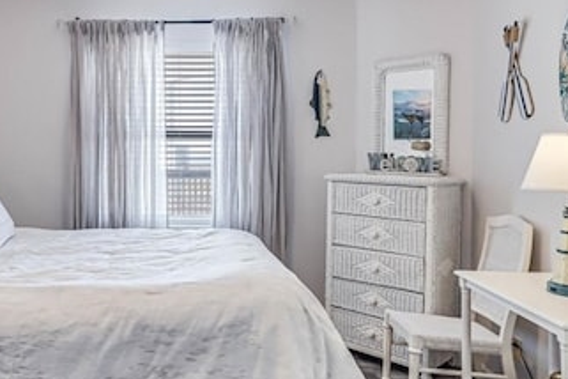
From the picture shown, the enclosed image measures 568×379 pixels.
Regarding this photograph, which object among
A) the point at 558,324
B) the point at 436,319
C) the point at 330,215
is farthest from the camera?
the point at 330,215

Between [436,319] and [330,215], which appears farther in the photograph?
[330,215]

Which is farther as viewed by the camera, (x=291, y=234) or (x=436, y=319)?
(x=291, y=234)

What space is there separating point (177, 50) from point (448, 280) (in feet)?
8.21

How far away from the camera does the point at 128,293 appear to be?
7.02ft

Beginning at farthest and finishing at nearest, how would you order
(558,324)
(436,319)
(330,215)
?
(330,215), (436,319), (558,324)

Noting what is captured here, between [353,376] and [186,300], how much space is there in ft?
2.45

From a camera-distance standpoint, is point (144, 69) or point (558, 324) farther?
point (144, 69)

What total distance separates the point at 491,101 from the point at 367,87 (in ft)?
3.30

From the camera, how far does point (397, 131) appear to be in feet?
13.9

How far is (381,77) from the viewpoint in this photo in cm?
429

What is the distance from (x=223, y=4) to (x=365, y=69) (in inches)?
46.7

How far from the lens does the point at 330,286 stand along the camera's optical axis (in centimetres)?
398

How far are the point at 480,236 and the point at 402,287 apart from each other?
625mm

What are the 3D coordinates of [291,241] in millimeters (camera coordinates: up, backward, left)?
(-394, -4376, -35)

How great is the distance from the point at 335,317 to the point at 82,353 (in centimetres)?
221

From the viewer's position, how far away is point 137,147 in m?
4.19

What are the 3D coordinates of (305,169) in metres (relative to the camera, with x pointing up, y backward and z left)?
(0.16, -4.39, -0.14)

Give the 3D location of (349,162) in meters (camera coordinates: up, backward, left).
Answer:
(0.21, -4.45, -0.48)

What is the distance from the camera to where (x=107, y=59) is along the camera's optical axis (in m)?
4.12

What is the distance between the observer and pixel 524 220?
10.5 ft

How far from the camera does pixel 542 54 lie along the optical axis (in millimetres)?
3102

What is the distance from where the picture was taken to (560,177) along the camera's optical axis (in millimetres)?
2384
